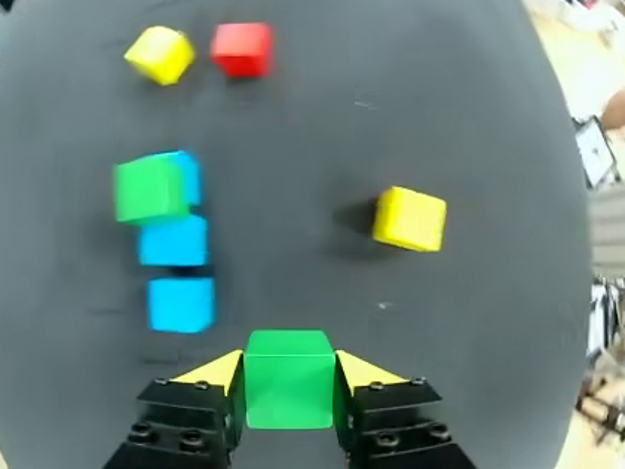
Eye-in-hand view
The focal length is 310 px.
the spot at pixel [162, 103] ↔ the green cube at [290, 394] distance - 211 millimeters.
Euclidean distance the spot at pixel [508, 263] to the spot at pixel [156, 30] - 311 millimeters.
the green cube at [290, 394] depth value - 96 millimeters.
